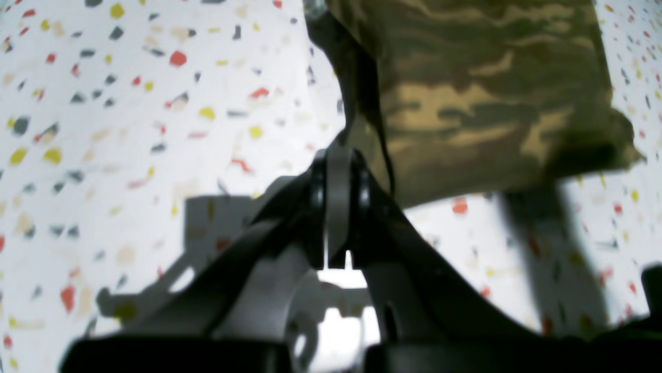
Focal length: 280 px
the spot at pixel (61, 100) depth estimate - 187 millimetres.
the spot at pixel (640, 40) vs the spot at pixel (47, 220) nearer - The spot at pixel (47, 220).
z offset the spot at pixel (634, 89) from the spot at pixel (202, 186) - 66 millimetres.
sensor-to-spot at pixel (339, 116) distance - 209 millimetres.
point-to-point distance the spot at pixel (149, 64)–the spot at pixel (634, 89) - 411 millimetres.
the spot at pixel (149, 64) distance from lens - 201 millimetres.
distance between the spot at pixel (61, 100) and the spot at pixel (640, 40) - 500 millimetres.
